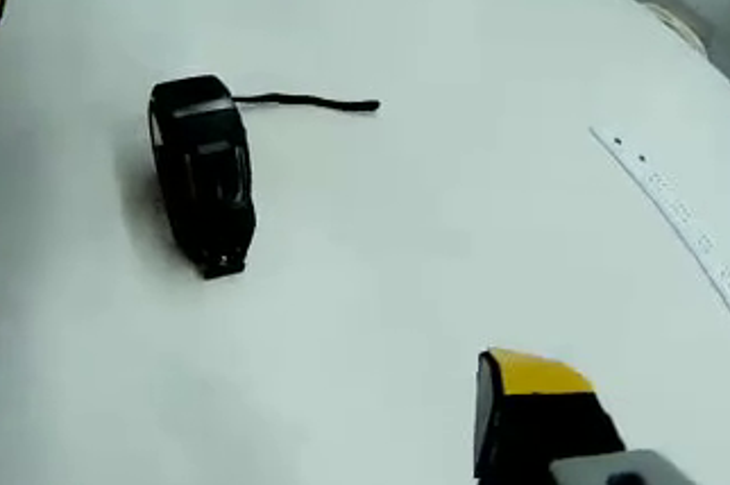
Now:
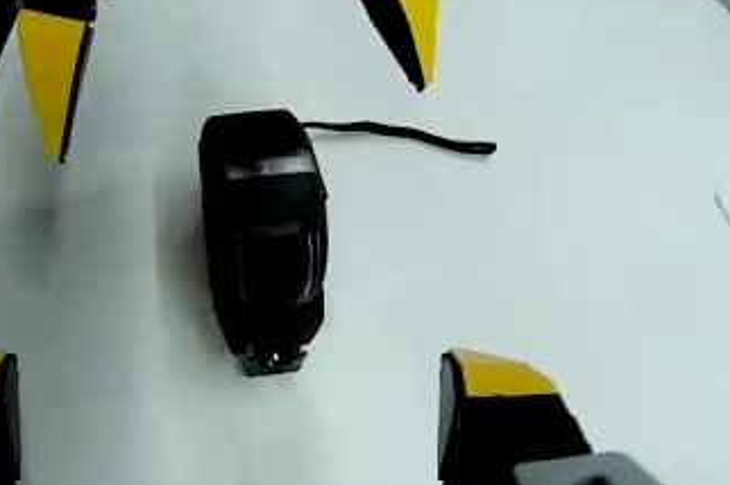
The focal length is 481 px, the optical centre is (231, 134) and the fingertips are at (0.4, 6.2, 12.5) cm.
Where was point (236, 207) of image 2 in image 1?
[182, 139]
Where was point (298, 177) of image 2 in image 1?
[225, 112]
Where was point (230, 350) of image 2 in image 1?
[188, 258]
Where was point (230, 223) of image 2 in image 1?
[178, 149]
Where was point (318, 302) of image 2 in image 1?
[250, 210]
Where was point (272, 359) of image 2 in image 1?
[221, 260]
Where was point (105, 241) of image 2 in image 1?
[77, 202]
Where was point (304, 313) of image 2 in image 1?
[240, 219]
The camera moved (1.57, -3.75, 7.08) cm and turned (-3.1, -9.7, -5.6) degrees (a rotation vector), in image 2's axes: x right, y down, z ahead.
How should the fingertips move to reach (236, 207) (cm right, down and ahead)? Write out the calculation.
Match in image 1: (182, 139)
Lens distortion: small
With the camera's turn undone = (182, 139) rotated by (3.1, 9.7, 5.6) degrees = (265, 112)
Shift in y = 112 - 207 = -95 px
Pixels from centre = 112 - 134 = -22 px
Depth = (focal length * move down - pixels from centre * move ahead) / shift = (481 * (-3.75) - (-22) * 7.08) / (-95) = (-1803.75 - (-155.76)) / (-95) = -1647.99 / (-95) = 17.3 cm
Right of the camera = (x - centre x) * depth / focal length = (236 - 231) * 17.3 / 481 = 0.2 cm
Down from the camera = (y - centre y) * depth / focal length = (207 - 134) * 17.3 / 481 = 2.6 cm
From the fingertips = (right, down, depth) - fingertips = (0.2, 2.6, 17.3) - (0.4, 6.2, 12.5) = (-0.2, -3.6, 4.8) cm
Is that point where the fingertips would close? no
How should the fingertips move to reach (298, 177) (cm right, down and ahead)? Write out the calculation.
Match in image 1: (225, 112)
Lens distortion: small
With the camera's turn undone = (225, 112) rotated by (3.1, 9.7, 5.6) degrees = (311, 89)
Shift in y = 89 - 177 = -88 px
Pixels from centre = 89 - 134 = -45 px
Depth = (focal length * move down - pixels from centre * move ahead) / shift = (481 * (-3.75) - (-45) * 7.08) / (-88) = (-1803.75 - (-318.6)) / (-88) = -1485.15 / (-88) = 16.9 cm
Right of the camera = (x - centre x) * depth / focal length = (298 - 231) * 16.9 / 481 = 2.4 cm
Down from the camera = (y - centre y) * depth / focal length = (177 - 134) * 16.9 / 481 = 1.5 cm
From the fingertips = (right, down, depth) - fingertips = (2.4, 1.5, 16.9) - (0.4, 6.2, 12.5) = (2.0, -4.7, 4.4) cm
Is that point where the fingertips would close? no
